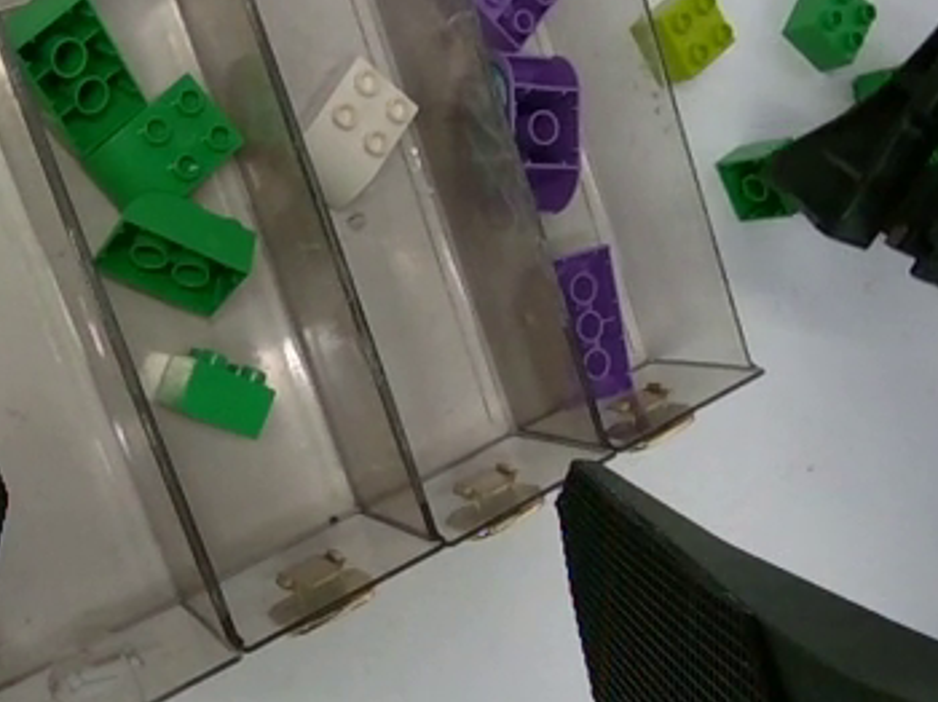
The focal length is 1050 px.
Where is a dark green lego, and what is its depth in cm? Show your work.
Location: (175, 250)
Endpoints: (119, 224), (241, 281)
Size in the image = sqrt((241 - 119)^2 + (281 - 224)^2) = 135 px
Real size ≈ 4.6 cm
Distance from the camera = focal length * real size / size in the image = 1050 * 4.6 / 135 = 35.8 cm
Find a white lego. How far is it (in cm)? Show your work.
Location: (355, 135)
Endpoints: (319, 113), (388, 159)
Size in the image = sqrt((388 - 319)^2 + (159 - 113)^2) = 83 px
Real size ≈ 3.1 cm
Distance from the camera = focal length * real size / size in the image = 1050 * 3.1 / 83 = 39.2 cm
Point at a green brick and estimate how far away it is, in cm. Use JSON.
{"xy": [832, 20], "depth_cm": 48.5}
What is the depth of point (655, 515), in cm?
12.0
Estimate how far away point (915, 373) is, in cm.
54.7
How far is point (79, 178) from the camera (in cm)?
37.4
